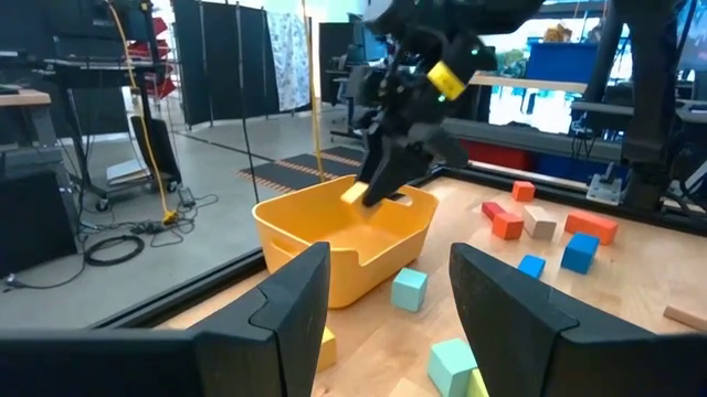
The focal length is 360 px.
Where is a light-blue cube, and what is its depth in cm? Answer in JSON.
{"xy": [409, 291], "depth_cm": 36.0}
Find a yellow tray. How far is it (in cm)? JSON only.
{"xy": [377, 242], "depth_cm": 49.6}
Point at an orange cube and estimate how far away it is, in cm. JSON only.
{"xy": [506, 229], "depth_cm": 51.9}
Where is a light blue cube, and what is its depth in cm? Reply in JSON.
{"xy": [531, 260], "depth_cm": 44.2}
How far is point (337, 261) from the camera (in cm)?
32.6
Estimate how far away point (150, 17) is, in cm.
247.4
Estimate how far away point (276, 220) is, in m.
0.425
